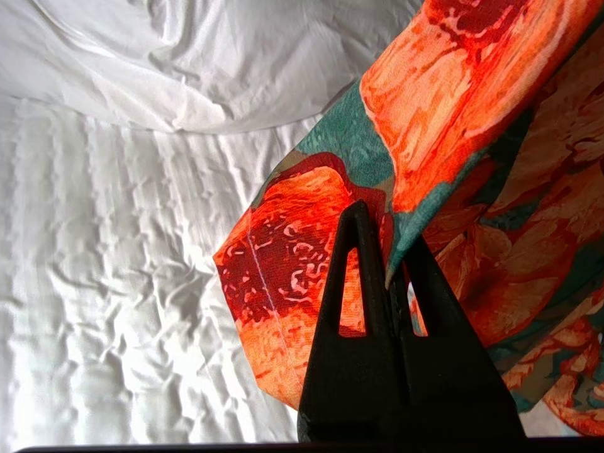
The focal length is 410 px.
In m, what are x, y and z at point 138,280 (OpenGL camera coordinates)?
(-0.256, -0.085, -0.660)

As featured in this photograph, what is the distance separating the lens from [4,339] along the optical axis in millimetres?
593

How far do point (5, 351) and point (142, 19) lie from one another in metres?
0.595

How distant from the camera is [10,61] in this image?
2.848 feet

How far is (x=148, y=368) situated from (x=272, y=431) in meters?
0.191

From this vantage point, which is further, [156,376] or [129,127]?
[129,127]

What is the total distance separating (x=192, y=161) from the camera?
83.7 cm

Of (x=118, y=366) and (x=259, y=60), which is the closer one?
(x=118, y=366)

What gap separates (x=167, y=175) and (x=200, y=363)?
391mm

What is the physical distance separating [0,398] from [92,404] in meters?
0.115

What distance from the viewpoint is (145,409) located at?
533 millimetres

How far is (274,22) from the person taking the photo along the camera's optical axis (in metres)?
0.810

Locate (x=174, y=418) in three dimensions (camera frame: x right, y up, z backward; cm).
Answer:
(-16.1, -24.4, -52.6)

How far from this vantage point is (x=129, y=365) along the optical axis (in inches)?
22.46

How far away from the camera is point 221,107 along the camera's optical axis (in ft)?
2.727

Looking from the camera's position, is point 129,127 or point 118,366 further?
point 129,127

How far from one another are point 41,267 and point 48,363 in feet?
0.556

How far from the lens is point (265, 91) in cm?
84.5

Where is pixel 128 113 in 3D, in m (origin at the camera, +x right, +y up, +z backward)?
(-0.351, 0.230, -0.862)

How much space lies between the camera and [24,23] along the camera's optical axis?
84.4 cm

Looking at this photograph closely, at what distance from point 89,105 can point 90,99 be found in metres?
0.014
